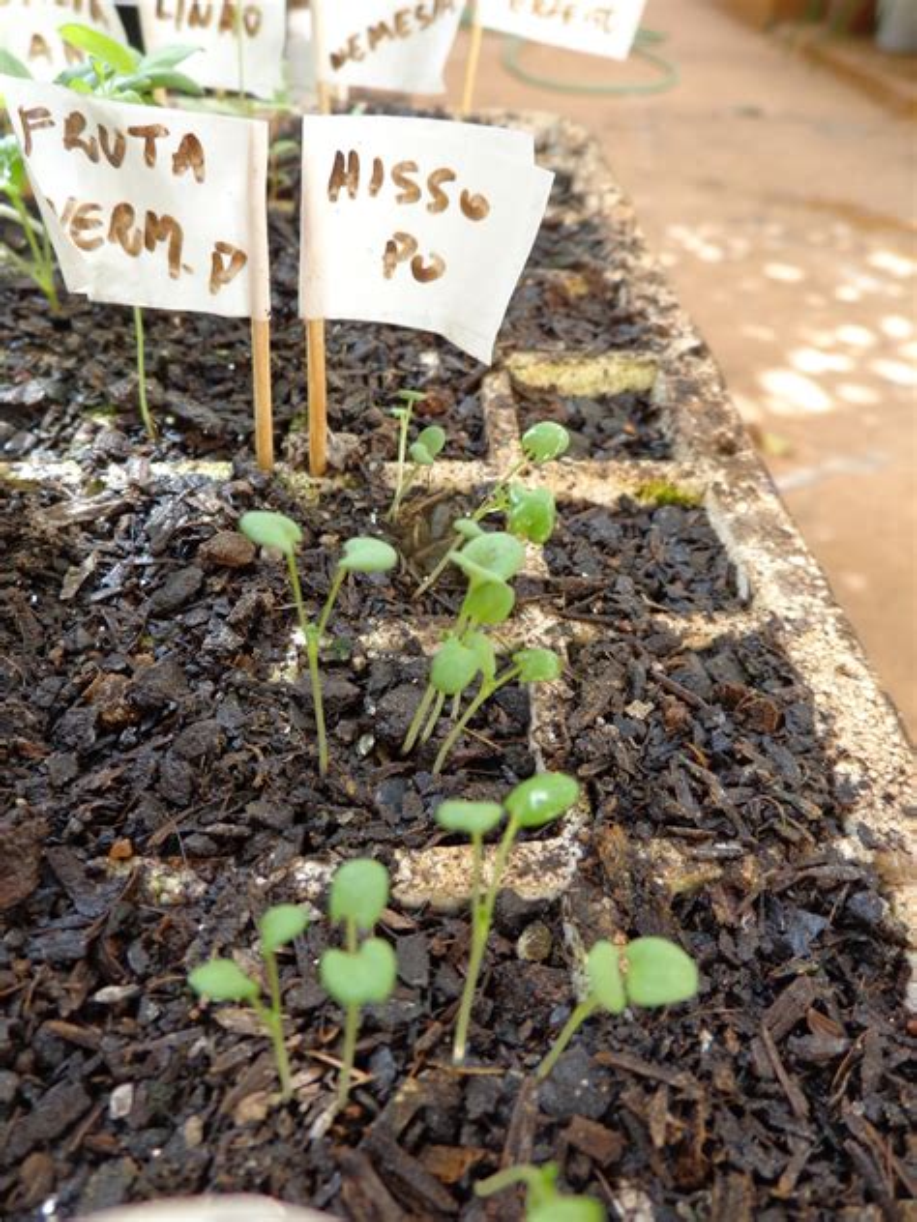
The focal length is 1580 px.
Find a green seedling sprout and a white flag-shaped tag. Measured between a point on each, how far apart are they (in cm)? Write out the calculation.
Green seedling sprout: at (126, 87), depth: about 24.8 cm
White flag-shaped tag: at (416, 223), depth: about 23.9 cm
Difference in the image plane: about 5.2 cm
Depth difference = 24.8 - 23.9 = 0.9 cm
Total distance = sqrt(difference in the image plane^2 + depth difference^2) = sqrt(5.2^2 + 0.9^2) = 5.3 cm
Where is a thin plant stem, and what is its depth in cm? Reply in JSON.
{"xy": [480, 936], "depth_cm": 18.4}
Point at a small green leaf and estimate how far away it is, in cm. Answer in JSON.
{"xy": [658, 973], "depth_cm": 17.4}
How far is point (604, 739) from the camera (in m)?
0.226
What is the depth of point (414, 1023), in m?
0.194
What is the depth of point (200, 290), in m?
0.244
